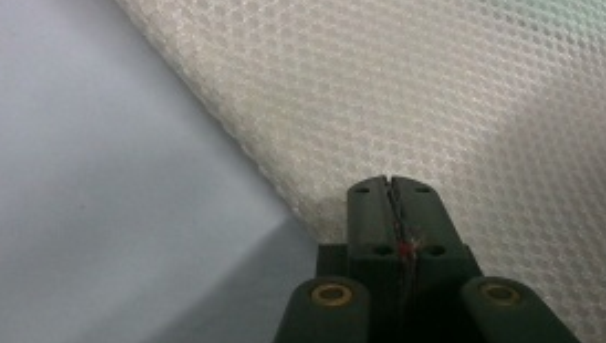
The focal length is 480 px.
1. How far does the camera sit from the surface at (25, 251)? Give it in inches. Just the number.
4.1
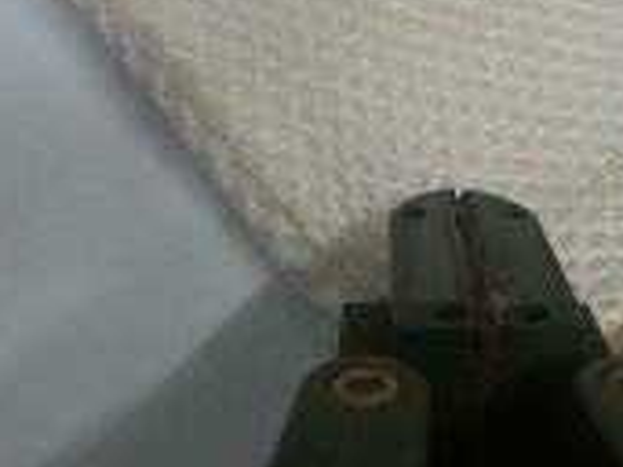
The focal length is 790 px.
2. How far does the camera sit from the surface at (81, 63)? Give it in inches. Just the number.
4.6
